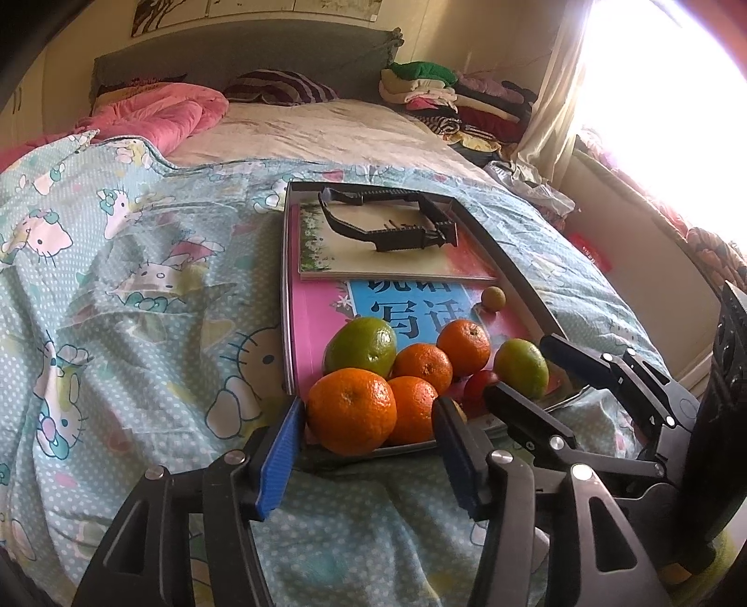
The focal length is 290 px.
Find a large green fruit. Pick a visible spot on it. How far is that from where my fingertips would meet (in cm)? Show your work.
Where the fingertips would meet: at (370, 401), depth ≈ 13.1 cm
Large green fruit: at (359, 346), depth ≈ 15.4 cm
Forward = object depth − fingertip depth = 15.4 − 13.1 = 2.3 cm
Right of the fingertips ≈ -0.6 cm
Down from the fingertips ≈ -2.4 cm
Total distance = √(forward² + right² + down²) = √(2.3² + (-0.6)² + (-2.4)²) = 3.4 cm
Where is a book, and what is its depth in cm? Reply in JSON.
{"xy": [355, 262], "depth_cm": 25.3}
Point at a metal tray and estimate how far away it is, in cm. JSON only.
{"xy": [286, 299], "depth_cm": 18.3}
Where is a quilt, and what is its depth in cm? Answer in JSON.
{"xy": [140, 290], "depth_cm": 18.7}
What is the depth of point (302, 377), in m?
0.179
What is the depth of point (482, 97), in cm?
126.2
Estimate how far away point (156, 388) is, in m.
0.134
